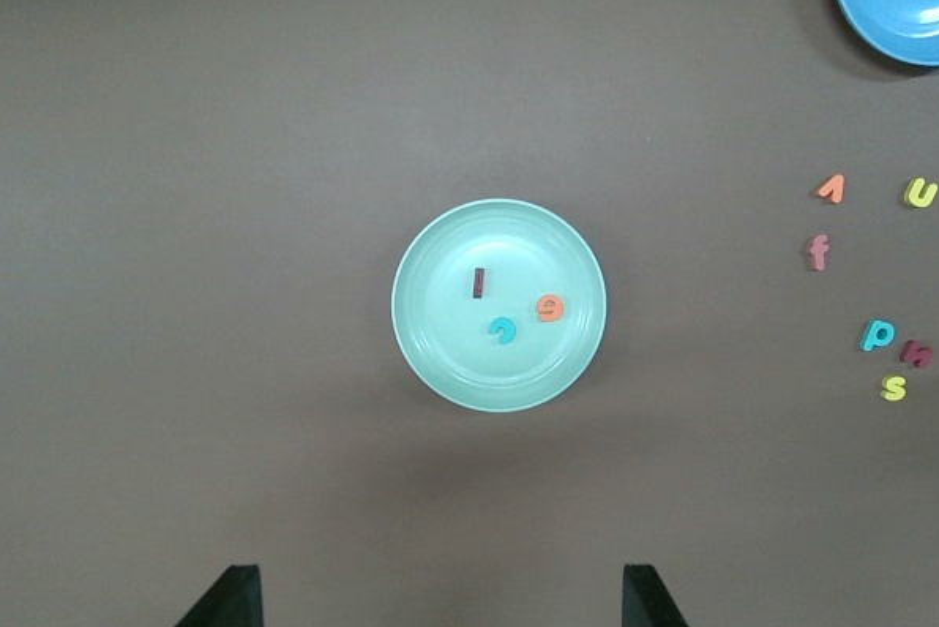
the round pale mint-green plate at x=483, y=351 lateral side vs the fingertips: right
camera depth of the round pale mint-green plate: 59 cm
